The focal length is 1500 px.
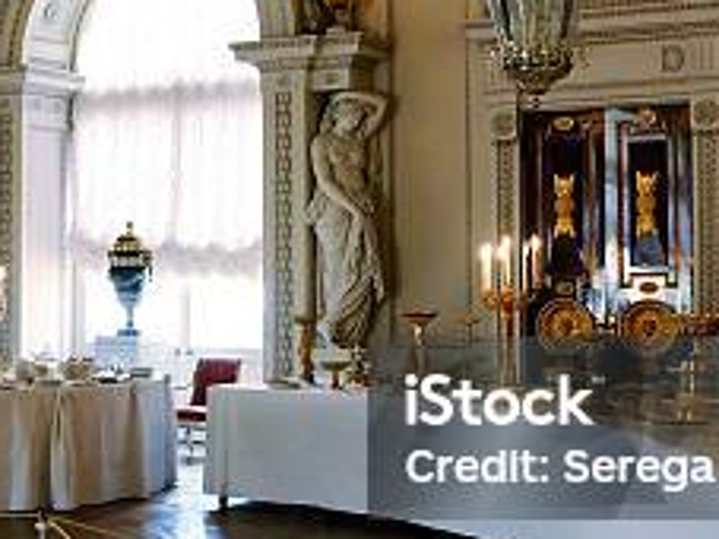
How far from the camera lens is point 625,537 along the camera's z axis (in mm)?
6384

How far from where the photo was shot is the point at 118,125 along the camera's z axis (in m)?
12.9

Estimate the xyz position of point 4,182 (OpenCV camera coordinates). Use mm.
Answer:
(-2902, -710, 12079)

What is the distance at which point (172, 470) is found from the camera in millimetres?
9833

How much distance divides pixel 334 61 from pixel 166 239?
2.96 m

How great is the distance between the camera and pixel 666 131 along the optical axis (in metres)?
9.68

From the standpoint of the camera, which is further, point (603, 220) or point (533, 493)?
point (603, 220)

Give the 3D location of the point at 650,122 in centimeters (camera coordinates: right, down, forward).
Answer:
(183, -94, 973)

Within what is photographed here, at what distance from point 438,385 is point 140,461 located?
2.14m

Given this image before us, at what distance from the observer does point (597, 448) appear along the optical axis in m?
7.15

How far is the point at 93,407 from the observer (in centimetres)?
889

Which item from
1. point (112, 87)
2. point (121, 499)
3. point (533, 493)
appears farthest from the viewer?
point (112, 87)

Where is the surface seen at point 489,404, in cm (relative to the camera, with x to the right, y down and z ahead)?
(65, 68, 781)

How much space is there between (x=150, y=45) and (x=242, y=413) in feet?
16.6

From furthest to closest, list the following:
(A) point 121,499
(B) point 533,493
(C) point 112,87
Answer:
1. (C) point 112,87
2. (A) point 121,499
3. (B) point 533,493

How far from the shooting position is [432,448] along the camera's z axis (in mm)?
8419

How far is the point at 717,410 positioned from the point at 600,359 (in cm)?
229

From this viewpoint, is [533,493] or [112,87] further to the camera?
[112,87]

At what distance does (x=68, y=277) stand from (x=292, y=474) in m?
4.81

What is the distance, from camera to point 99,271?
515 inches

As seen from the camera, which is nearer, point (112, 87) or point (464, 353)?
point (464, 353)

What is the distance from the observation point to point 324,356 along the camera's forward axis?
1054 centimetres

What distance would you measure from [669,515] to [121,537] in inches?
105
